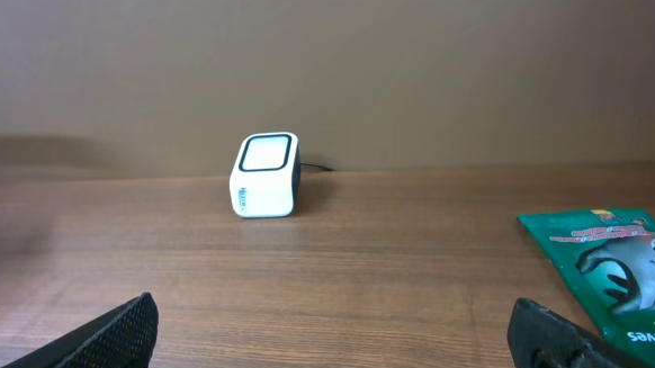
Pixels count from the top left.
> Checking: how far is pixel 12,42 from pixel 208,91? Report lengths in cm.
About 34.7 cm
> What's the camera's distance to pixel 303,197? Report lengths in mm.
About 568 mm
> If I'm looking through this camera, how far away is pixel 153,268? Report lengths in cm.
About 44.0 cm
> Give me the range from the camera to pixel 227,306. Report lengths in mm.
About 369 mm
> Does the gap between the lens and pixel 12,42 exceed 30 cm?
Yes
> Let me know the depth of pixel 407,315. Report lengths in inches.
About 13.1 in
